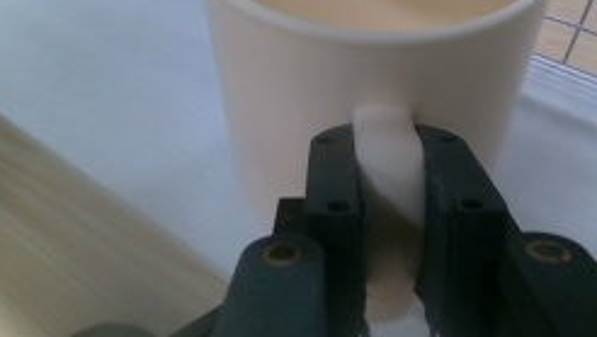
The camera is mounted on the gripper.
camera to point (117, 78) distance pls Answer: Depth: 229 mm.
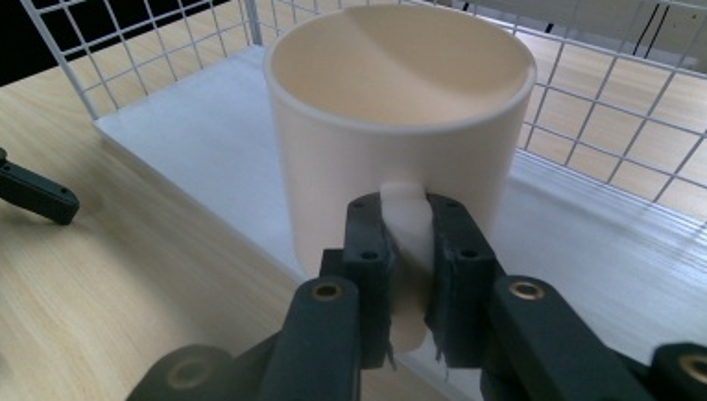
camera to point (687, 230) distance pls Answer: Depth: 203 mm.
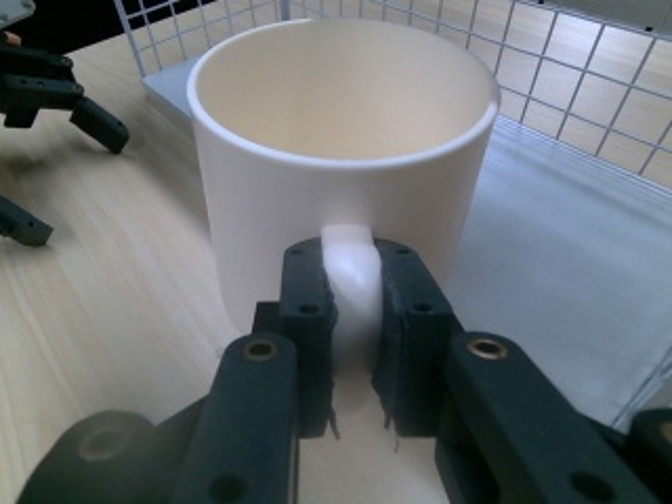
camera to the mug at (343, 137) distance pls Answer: Depth: 208 mm.
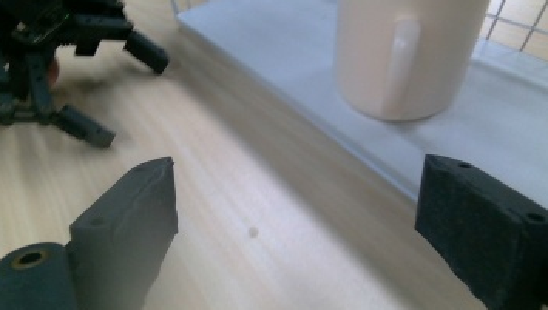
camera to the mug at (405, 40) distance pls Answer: Depth: 169 mm.
